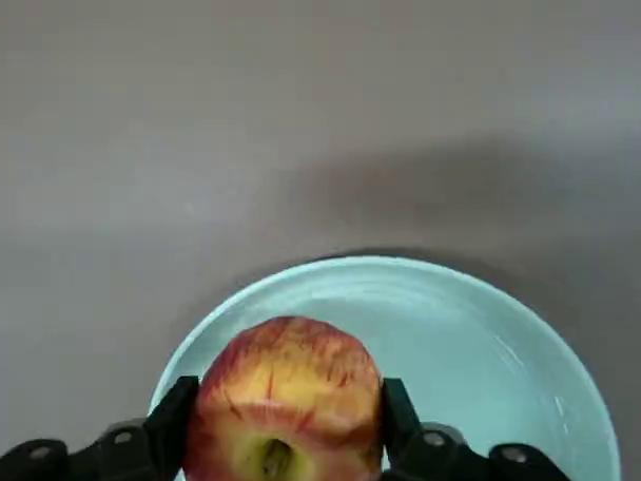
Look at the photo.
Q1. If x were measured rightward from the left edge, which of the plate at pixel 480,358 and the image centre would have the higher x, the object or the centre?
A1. The object.

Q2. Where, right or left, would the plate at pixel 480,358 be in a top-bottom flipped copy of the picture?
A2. Right.

